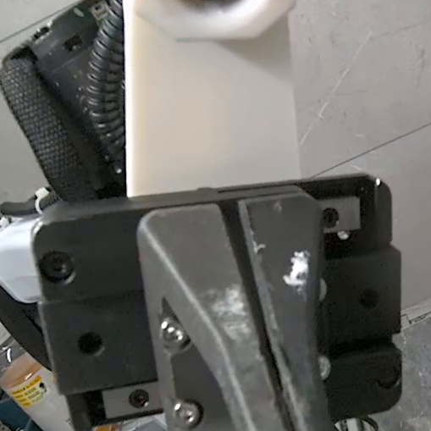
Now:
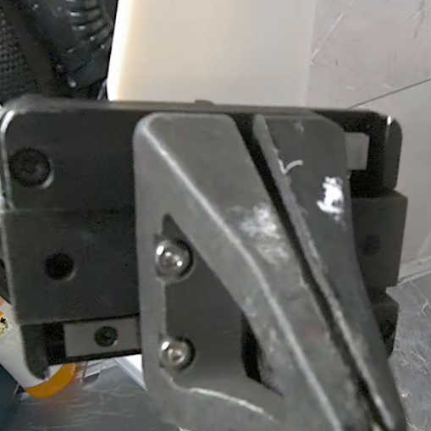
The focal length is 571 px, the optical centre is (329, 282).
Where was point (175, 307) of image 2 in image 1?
moved
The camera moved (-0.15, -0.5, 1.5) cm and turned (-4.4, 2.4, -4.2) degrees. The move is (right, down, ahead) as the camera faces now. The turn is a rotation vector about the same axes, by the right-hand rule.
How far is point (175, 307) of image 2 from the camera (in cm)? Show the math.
Same point in image 1: it moved, so can't triangulate
Depth ~ 12.3 cm
